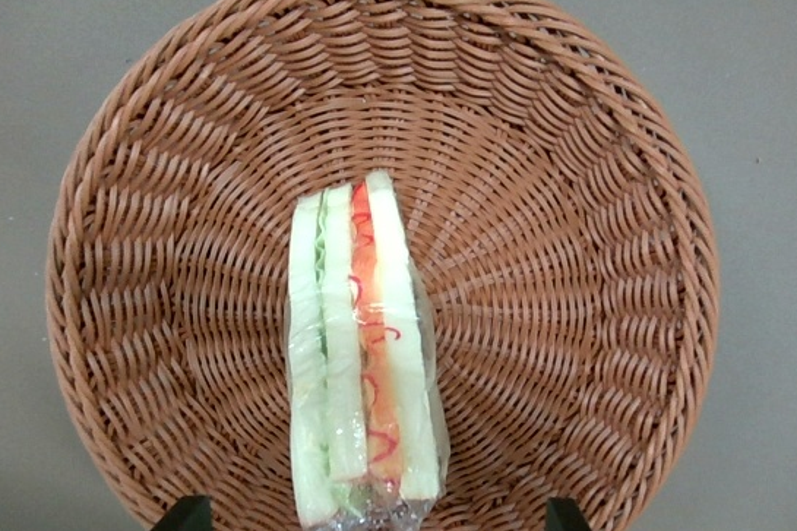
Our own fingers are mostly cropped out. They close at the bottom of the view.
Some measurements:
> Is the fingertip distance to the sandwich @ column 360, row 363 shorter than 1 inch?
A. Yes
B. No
B
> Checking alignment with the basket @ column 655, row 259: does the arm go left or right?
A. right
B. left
A
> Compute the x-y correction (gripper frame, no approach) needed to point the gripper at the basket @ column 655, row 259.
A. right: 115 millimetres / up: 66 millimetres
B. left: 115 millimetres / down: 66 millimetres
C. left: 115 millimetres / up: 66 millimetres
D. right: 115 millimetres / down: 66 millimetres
A
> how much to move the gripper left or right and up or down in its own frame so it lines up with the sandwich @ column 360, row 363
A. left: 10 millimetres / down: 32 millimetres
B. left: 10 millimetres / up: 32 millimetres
B
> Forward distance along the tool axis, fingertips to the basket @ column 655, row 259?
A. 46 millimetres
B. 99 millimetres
B
